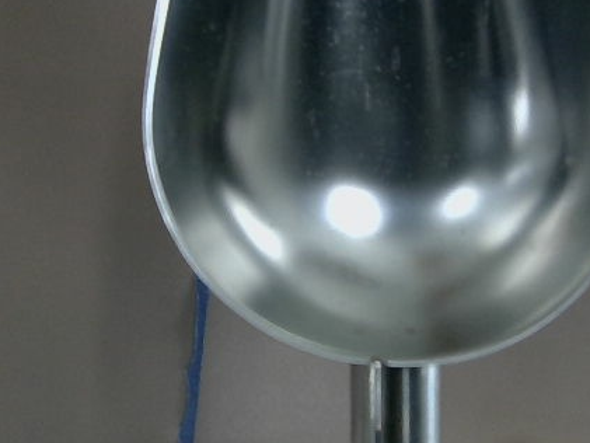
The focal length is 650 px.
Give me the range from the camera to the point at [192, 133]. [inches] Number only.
4.9
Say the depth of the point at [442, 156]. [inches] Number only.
5.0
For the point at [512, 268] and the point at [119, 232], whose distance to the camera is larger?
point at [119, 232]
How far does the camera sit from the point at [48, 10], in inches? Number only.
13.2
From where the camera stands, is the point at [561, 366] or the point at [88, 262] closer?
point at [88, 262]
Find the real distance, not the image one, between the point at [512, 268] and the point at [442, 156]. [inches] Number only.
1.0
